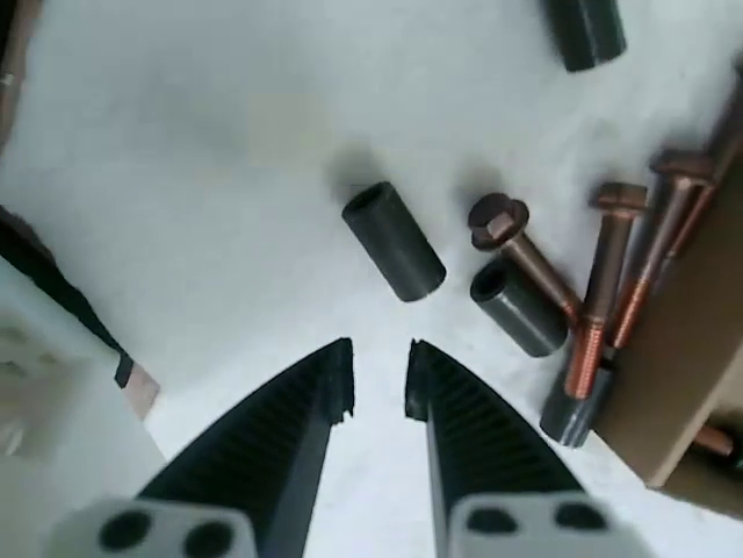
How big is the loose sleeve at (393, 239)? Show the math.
True span ≈ 4.0 cm
Endpoints: (360, 191), (431, 292)
Span in pixels = √((431 - 360)² + (292 - 191)²) = 123 px
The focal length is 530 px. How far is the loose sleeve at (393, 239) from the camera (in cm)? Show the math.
Depth = focal length · true span / span in pixels = 530 · 4.0 / 123 = 17.2 cm
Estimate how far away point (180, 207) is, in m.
0.155
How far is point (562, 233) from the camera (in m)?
0.204
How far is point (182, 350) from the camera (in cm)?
16.9
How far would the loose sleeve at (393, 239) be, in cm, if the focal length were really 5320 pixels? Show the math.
Depth = focal length · true span / span in pixels = 5320 · 4.0 / 123 = 173.0 cm
